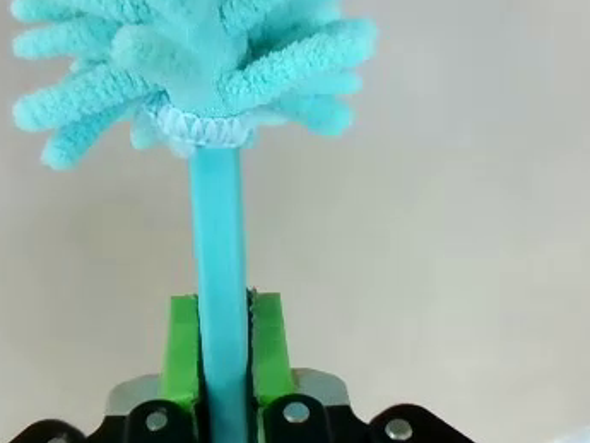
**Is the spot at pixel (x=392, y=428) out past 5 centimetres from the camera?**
Yes.

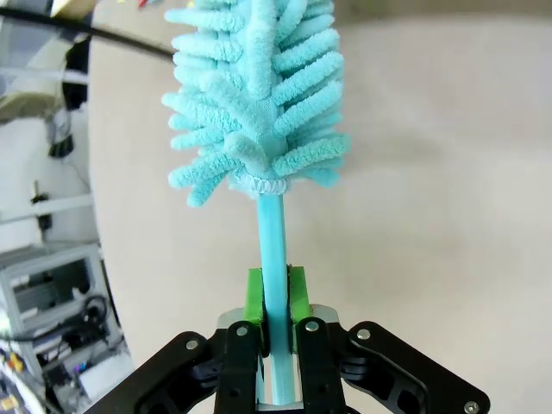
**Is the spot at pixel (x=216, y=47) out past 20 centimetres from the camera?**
No.

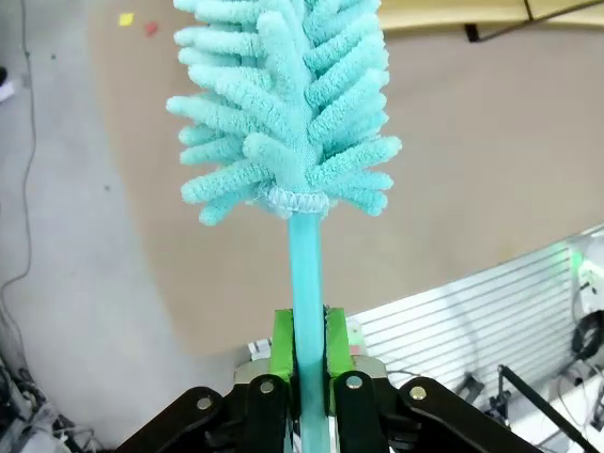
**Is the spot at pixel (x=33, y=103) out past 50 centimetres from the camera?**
Yes.

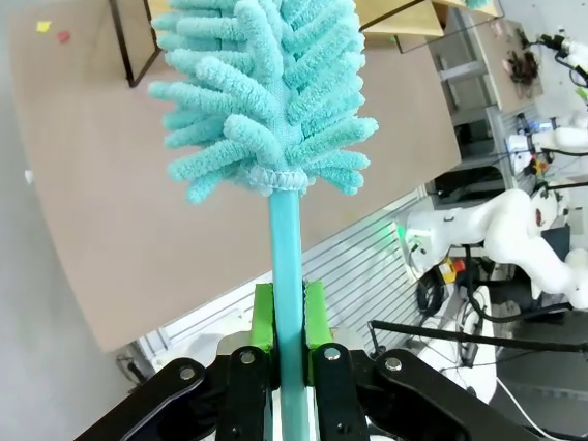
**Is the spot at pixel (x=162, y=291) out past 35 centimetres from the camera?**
Yes.

